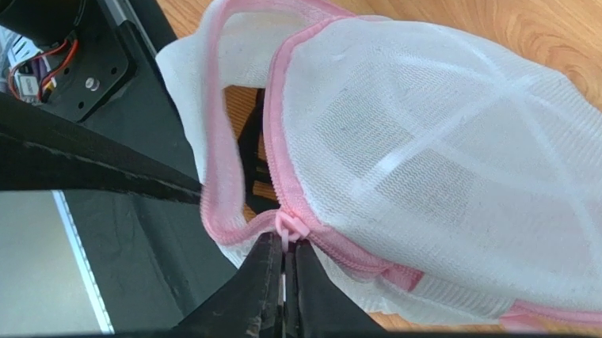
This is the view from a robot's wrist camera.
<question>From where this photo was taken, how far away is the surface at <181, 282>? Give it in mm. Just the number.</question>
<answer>326</answer>
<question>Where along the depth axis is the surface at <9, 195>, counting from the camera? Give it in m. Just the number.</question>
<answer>0.43</answer>
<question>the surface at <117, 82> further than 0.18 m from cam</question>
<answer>yes</answer>
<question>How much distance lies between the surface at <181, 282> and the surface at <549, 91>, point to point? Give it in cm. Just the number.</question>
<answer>25</answer>
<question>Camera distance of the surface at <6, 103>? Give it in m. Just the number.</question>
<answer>0.11</answer>
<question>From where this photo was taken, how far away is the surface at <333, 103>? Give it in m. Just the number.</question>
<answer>0.16</answer>
